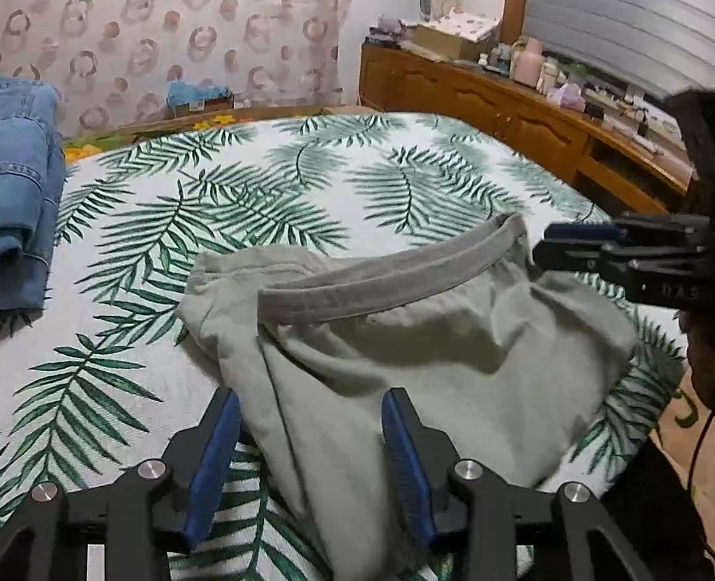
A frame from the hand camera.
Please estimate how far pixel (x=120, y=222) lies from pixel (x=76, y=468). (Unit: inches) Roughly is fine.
7 in
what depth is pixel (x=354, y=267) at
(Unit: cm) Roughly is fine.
16 cm
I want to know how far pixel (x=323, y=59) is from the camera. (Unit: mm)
1950 mm
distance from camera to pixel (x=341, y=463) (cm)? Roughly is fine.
12 cm
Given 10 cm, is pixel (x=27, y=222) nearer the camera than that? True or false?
false
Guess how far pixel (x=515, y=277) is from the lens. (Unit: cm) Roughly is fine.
20 cm
